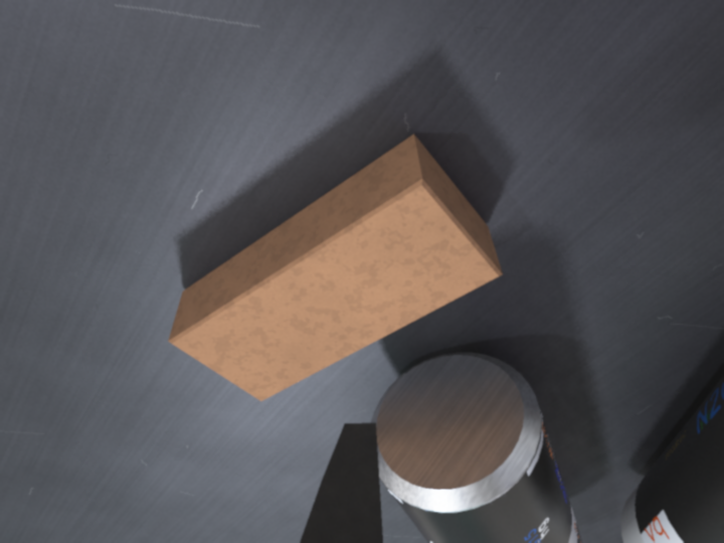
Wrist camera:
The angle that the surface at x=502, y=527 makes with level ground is 14 degrees.
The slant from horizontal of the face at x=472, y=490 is 47 degrees.
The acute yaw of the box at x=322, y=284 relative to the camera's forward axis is 54 degrees.
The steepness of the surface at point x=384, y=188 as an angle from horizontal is 90 degrees.
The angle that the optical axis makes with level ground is 48 degrees.
